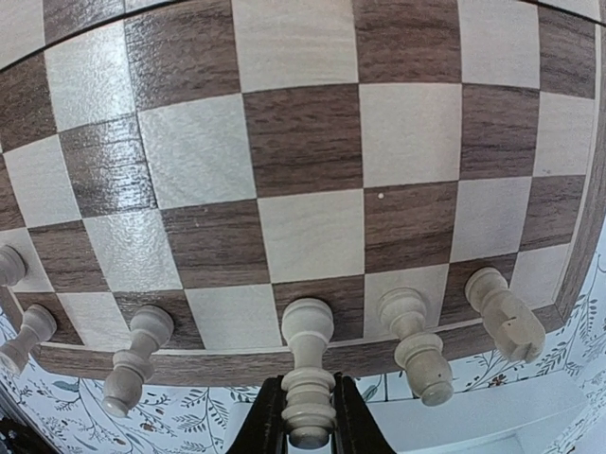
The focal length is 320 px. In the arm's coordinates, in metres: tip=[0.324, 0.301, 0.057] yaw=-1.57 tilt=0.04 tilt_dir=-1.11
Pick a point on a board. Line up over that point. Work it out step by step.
Board: pixel (303, 142)
Going straight down, the gripper lands at: (305, 339)
Error right in the image ≈ 0.001 m
Error up in the image ≈ 0.071 m
Image right, in the arm's axes = (cos(yaw), sin(yaw)) = (cos(-1.57), sin(-1.57)) = (0.001, -1.000)
Image up, in the arm's axes = (-sin(yaw), cos(yaw)) = (1.000, 0.001)
Move = error right × image right + error up × image up = 0.001 × (0.001, -1.000) + 0.071 × (1.000, 0.001) = (0.071, -0.001) m
Target = tip + move = (0.324, 0.301) + (0.071, -0.001) = (0.395, 0.300) m
Distance to move = √(0.071² + (-0.001)²) = 0.071 m
Lined up to begin with (within 0.02 m)? 0.071 ≥ 0.02, so no
